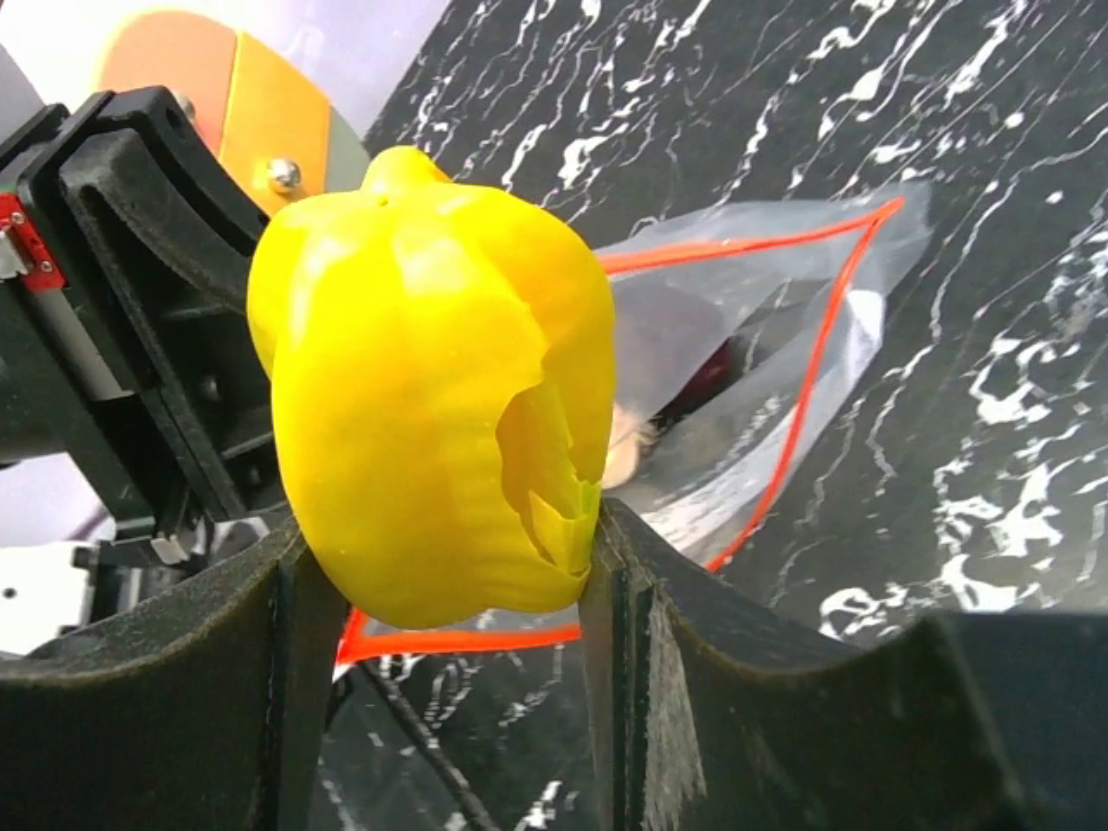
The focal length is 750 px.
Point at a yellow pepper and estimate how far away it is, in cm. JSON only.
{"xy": [421, 362], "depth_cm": 9.6}
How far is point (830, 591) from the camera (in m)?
0.34
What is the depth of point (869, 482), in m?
0.34
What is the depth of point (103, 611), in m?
0.43
